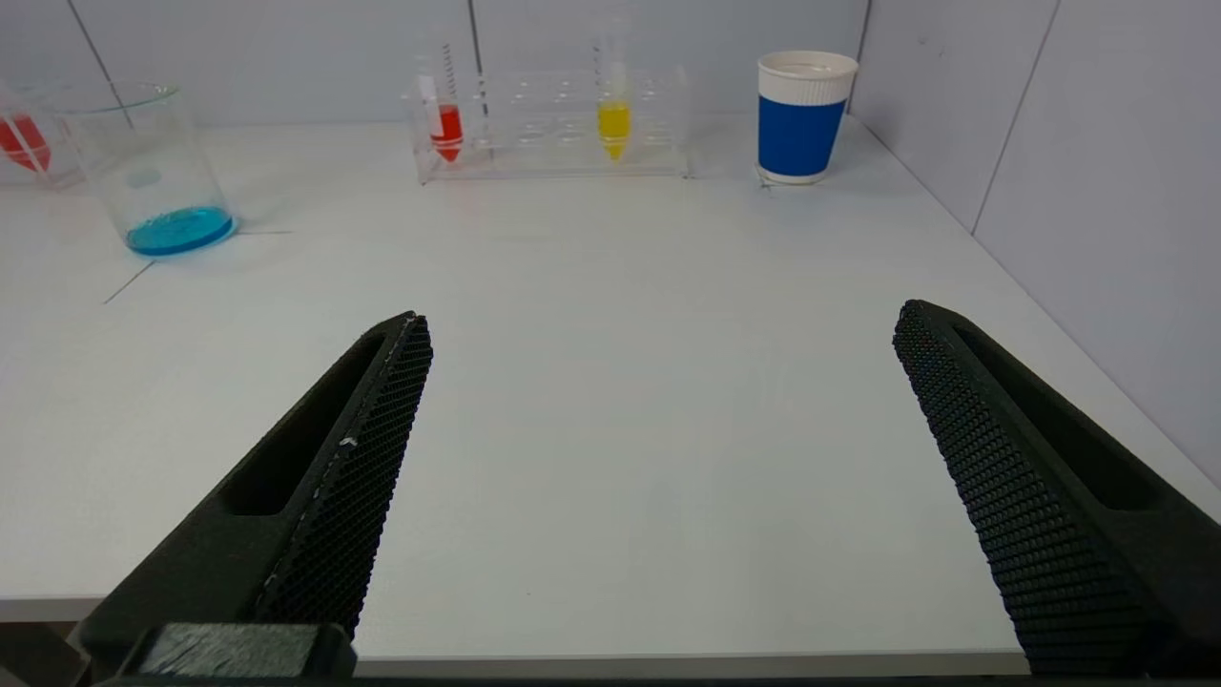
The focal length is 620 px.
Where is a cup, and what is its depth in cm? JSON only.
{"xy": [803, 74], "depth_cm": 46.6}
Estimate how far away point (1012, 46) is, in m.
0.40
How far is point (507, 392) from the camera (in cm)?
32.8
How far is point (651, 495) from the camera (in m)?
0.27
